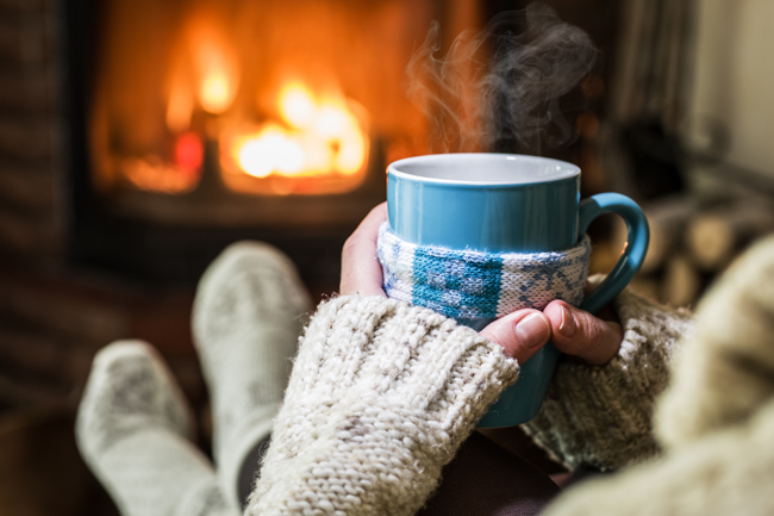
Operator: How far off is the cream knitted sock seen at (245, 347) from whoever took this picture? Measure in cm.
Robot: ~75.9 cm.
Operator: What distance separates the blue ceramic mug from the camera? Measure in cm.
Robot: ~42.6 cm.
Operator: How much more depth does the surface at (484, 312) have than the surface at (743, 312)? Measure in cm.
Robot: ~15.0 cm.
